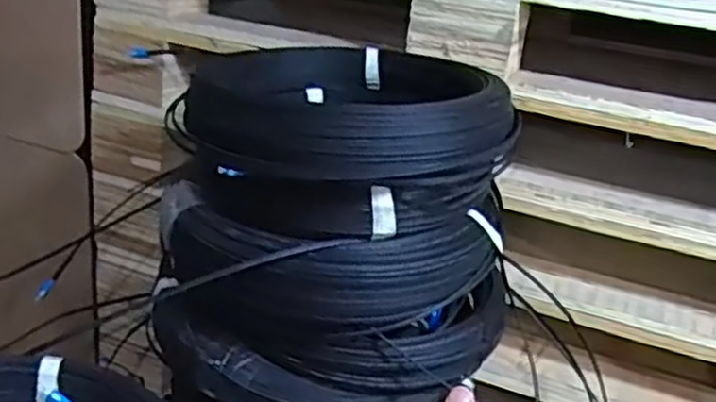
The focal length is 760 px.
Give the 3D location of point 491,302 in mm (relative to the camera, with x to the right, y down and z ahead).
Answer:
(130, 98, 733)

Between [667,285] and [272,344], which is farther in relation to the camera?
[667,285]

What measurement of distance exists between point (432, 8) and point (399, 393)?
45.4 cm

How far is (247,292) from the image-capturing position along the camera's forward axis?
0.632 meters

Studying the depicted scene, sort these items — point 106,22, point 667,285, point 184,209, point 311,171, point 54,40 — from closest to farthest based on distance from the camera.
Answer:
point 311,171
point 184,209
point 667,285
point 106,22
point 54,40

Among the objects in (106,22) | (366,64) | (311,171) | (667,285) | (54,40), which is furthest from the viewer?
(54,40)

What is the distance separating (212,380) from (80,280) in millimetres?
608

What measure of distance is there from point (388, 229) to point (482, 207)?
12.9cm

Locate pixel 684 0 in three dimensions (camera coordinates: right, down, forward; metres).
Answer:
(0.342, -0.211, 0.794)

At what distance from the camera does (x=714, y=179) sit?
1089 mm

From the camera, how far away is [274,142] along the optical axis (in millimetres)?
648

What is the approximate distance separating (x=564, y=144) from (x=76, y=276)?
797mm

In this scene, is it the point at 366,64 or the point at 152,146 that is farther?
the point at 152,146

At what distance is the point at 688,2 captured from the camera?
79.4cm

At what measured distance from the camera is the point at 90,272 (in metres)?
1.205

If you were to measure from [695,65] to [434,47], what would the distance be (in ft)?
1.824

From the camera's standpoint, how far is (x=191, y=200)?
0.720m

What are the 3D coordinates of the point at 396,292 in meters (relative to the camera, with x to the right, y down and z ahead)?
(0.033, 0.079, 0.657)

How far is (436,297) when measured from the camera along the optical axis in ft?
2.189

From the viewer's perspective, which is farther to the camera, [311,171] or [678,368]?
[678,368]

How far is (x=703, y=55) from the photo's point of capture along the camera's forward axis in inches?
47.56

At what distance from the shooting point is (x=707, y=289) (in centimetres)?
98.1

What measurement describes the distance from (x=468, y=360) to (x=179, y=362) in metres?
0.270
